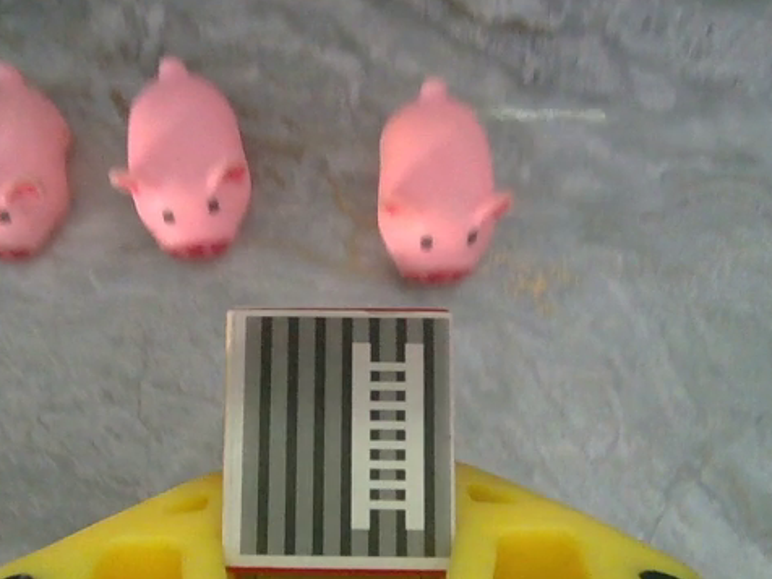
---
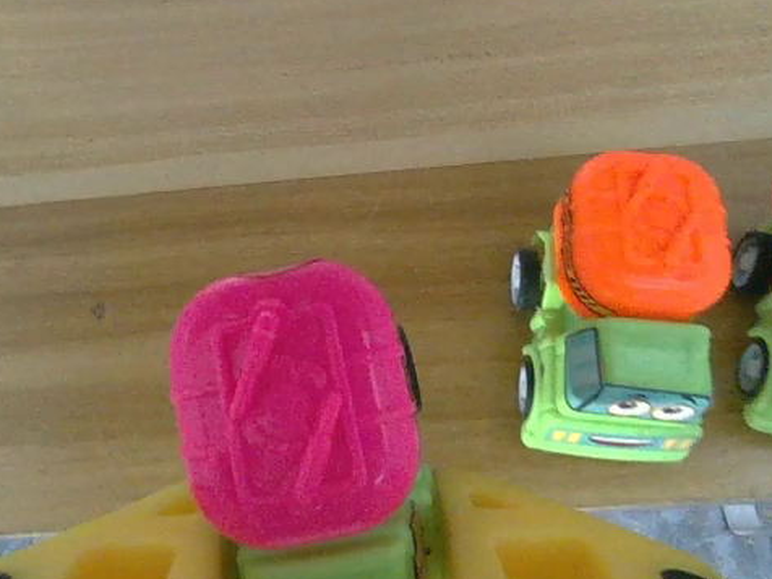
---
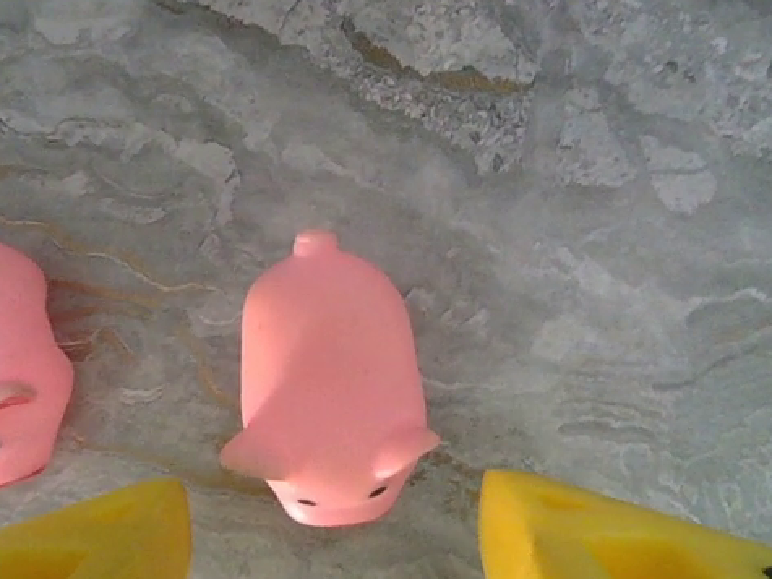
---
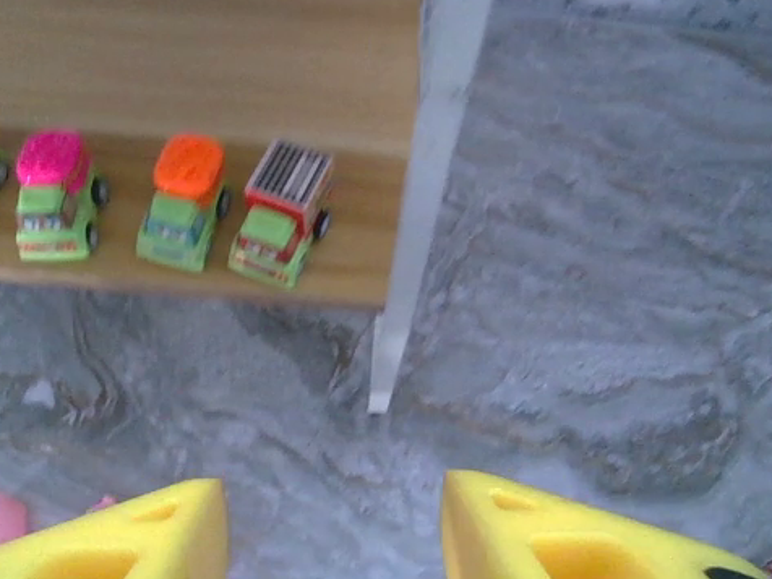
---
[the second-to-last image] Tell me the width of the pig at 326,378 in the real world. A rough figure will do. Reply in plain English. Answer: About 0.04 meters, judging by the image.
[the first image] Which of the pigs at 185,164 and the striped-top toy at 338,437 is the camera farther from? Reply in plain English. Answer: It would be the pigs.
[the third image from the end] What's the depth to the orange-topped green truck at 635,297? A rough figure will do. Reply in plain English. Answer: The orange-topped green truck at 635,297 sits about 0.10 meters away.
